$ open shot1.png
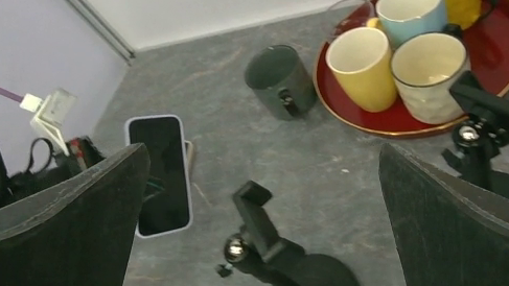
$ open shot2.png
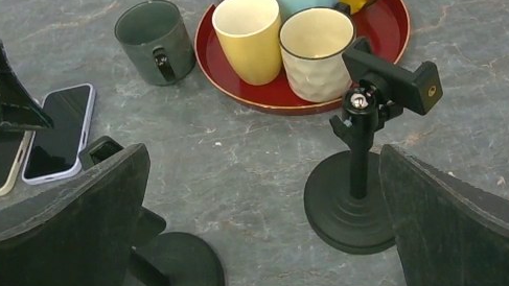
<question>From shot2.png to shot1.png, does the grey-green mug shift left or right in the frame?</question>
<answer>right</answer>
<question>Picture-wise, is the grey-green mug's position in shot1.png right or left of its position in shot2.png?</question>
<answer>right</answer>
